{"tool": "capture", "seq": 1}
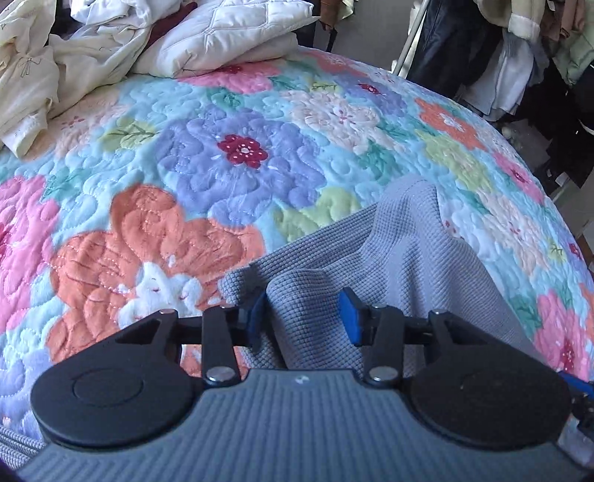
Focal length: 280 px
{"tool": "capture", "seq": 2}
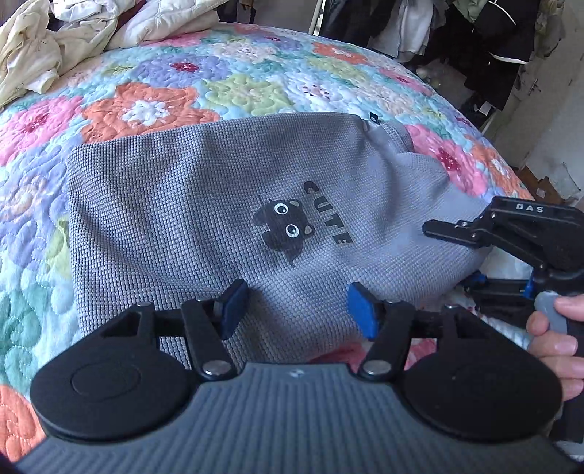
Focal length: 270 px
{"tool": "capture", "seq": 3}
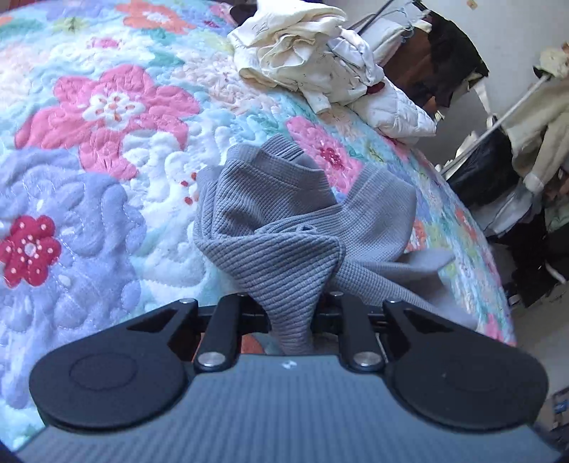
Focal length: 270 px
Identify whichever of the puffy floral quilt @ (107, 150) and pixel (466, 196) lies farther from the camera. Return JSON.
{"value": "pixel (466, 196)"}

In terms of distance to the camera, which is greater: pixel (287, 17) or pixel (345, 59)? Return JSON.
{"value": "pixel (345, 59)"}

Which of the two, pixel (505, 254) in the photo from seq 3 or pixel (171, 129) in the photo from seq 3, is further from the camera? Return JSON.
{"value": "pixel (505, 254) in the photo from seq 3"}

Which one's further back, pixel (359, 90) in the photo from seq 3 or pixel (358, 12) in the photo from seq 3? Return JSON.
{"value": "pixel (358, 12) in the photo from seq 3"}

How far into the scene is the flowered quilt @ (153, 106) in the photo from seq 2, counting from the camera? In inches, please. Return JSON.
{"value_in": 10.4}

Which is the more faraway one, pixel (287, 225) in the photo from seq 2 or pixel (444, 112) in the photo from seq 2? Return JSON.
{"value": "pixel (444, 112) in the photo from seq 2"}

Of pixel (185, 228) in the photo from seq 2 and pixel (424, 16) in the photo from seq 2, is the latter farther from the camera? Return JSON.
{"value": true}

